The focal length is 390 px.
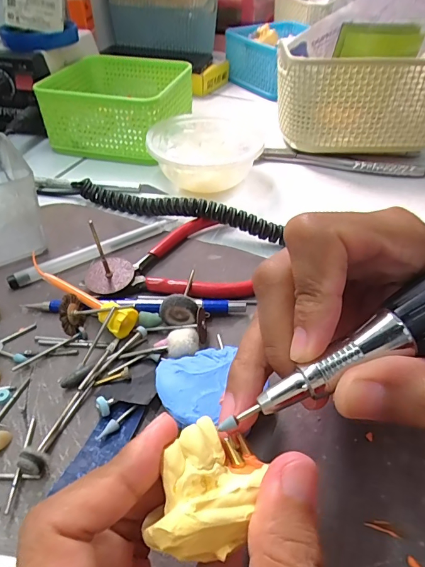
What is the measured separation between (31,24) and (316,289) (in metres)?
0.421

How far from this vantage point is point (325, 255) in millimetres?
125

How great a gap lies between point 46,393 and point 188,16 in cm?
58.5

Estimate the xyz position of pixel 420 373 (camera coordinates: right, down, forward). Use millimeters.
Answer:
(63, 27, 119)

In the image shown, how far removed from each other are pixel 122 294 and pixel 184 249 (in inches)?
2.55

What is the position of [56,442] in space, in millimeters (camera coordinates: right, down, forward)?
(-75, 77, 189)

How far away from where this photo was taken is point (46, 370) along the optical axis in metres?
0.218

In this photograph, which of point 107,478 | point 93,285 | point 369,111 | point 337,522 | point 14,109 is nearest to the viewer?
point 107,478

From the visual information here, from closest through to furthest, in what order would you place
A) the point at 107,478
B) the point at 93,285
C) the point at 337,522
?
the point at 107,478 → the point at 337,522 → the point at 93,285

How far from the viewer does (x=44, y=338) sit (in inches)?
9.13

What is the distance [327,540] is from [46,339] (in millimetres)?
177

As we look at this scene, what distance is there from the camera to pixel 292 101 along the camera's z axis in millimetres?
368

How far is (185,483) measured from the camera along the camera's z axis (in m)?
0.114

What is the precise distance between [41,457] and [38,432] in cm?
2.2

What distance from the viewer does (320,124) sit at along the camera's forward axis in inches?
14.56

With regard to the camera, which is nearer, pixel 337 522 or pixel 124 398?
pixel 337 522

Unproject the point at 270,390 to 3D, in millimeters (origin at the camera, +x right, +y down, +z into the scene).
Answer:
(19, 35, 129)

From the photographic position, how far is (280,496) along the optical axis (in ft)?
0.352

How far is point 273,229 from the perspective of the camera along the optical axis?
11.75 inches

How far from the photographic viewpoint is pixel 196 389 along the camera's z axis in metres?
0.186

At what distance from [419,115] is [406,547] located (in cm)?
35.0

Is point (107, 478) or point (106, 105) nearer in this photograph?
point (107, 478)

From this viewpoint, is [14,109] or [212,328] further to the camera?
[14,109]
